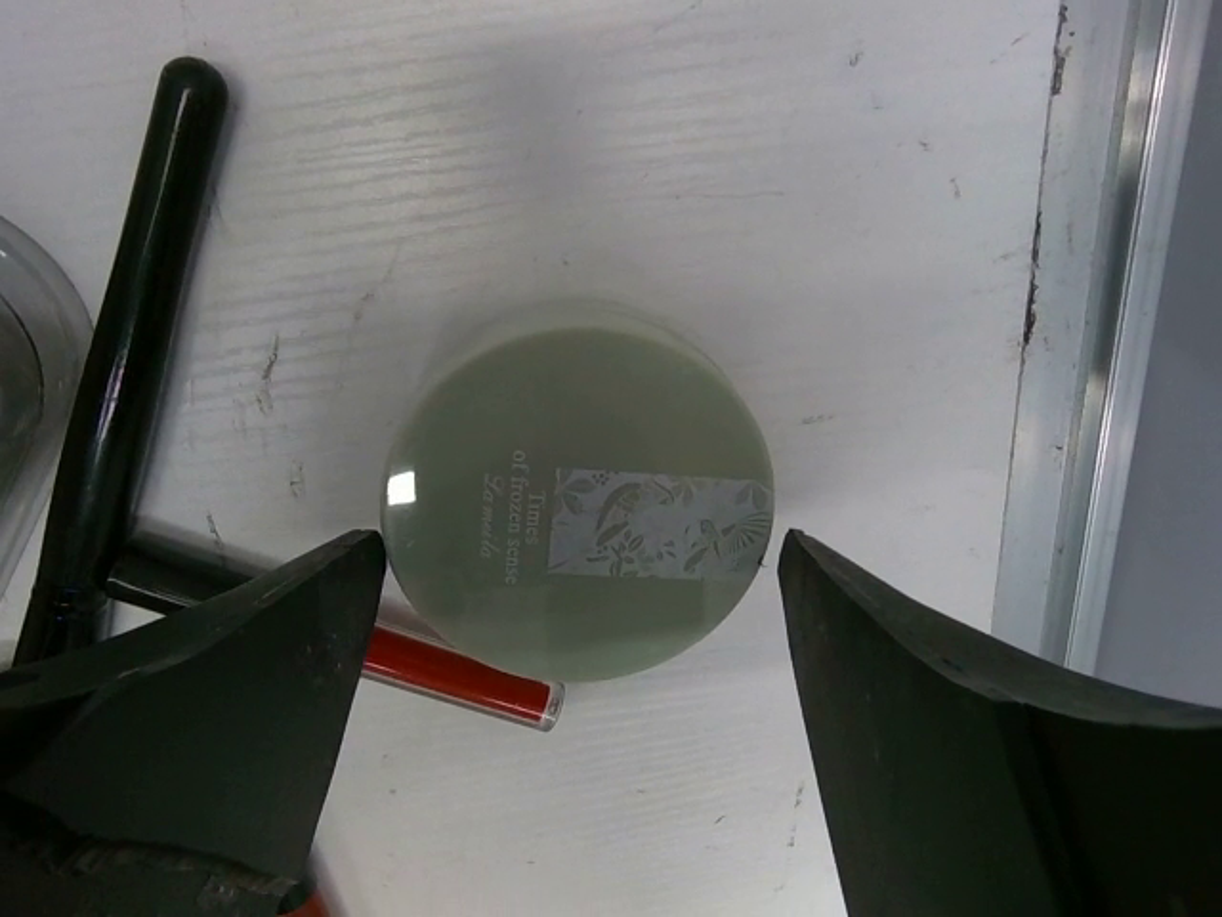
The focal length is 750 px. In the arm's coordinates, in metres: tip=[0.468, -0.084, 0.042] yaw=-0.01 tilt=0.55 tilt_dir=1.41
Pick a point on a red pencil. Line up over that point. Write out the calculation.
Red pencil: at (461, 679)
Spot straight below the gripper: (580, 553)
Offset right in the image ≈ -0.028 m
Offset up in the image ≈ -0.040 m
Image right, in the arm's axes = (cos(yaw), sin(yaw)) = (cos(-0.01), sin(-0.01)) = (1.000, -0.010)
Image up, in the arm's axes = (-sin(yaw), cos(yaw)) = (0.010, 1.000)
Move = offset right × image right + offset up × image up = -0.028 × (1.000, -0.010) + (-0.040) × (0.010, 1.000) = (-0.028, -0.040) m
Target = tip + move = (0.468, -0.084) + (-0.028, -0.040) = (0.440, -0.124) m
Length of the move = √((-0.028)² + (-0.040)²) = 0.049 m
Lined up to begin with (within 0.02 m)? 0.049 ≥ 0.02, so no
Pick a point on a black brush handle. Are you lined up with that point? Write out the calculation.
Black brush handle: at (125, 325)
Spot straight below the gripper: (580, 553)
Offset right in the image ≈ -0.084 m
Offset up in the image ≈ 0.044 m
Image right, in the arm's axes = (cos(yaw), sin(yaw)) = (cos(-0.01), sin(-0.01)) = (1.000, -0.010)
Image up, in the arm's axes = (-sin(yaw), cos(yaw)) = (0.010, 1.000)
Move = offset right × image right + offset up × image up = -0.084 × (1.000, -0.010) + 0.044 × (0.010, 1.000) = (-0.084, 0.045) m
Target = tip + move = (0.468, -0.084) + (-0.084, 0.045) = (0.384, -0.039) m
Length of the move = √((-0.084)² + 0.045²) = 0.095 m
Lined up (within 0.02 m)? 0.095 ≥ 0.02, so no
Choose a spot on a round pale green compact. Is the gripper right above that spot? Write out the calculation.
Round pale green compact: at (577, 488)
Spot straight below the gripper: (580, 553)
Offset right in the image ≈ -0.001 m
Offset up in the image ≈ 0.017 m
Image right, in the arm's axes = (cos(yaw), sin(yaw)) = (cos(-0.01), sin(-0.01)) = (1.000, -0.010)
Image up, in the arm's axes = (-sin(yaw), cos(yaw)) = (0.010, 1.000)
Move = offset right × image right + offset up × image up = -0.001 × (1.000, -0.010) + 0.017 × (0.010, 1.000) = (-0.001, 0.017) m
Target = tip + move = (0.468, -0.084) + (-0.001, 0.017) = (0.467, -0.067) m
Length of the move = √((-0.001)² + 0.017²) = 0.017 m
Lined up (within 0.02 m)? 0.017 < 0.02, so yes
